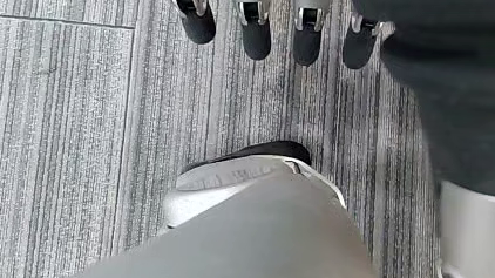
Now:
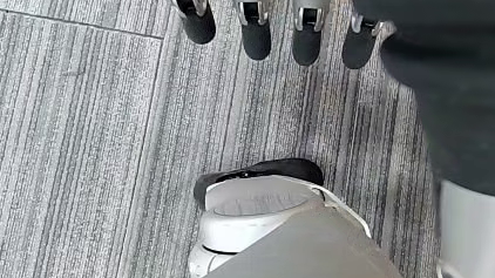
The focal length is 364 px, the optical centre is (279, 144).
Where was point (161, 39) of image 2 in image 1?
[132, 29]
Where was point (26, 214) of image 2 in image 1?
[10, 219]
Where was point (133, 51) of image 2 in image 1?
[104, 43]
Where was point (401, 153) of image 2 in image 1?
[388, 126]
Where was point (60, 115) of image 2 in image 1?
[35, 116]
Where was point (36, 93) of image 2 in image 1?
[9, 95]
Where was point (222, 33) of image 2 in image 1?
hidden
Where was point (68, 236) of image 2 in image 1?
[55, 238]
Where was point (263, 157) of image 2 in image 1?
[248, 142]
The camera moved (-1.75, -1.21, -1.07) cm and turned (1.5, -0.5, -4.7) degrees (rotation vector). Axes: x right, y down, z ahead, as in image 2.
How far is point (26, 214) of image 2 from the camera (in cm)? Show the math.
Same point in image 1: (10, 219)
Lens distortion: small
Without the rotation = (10, 219) rotated by (-1.5, 0.5, 4.7) degrees = (8, 206)
Disparity in x = 8 − 26 = -18 px
Pixels from centre = 8 − 279 = -271 px
Depth = (focal length × move right − pixels from centre × move ahead) ÷ disparity = (364 × (-1.75) − (-271) × (-1.07)) ÷ (-18) = (-637 − 289.97) ÷ (-18) = -926.97 ÷ (-18) = 51.5 cm
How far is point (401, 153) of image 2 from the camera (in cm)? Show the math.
Same point in image 1: (388, 126)
Lens distortion: small
Without the rotation = (388, 126) rotated by (-1.5, 0.5, 4.7) degrees = (392, 145)
Disparity in x = 392 − 401 = -9 px, too small to triangulate
Estimated depth ≈ 56.0 cm
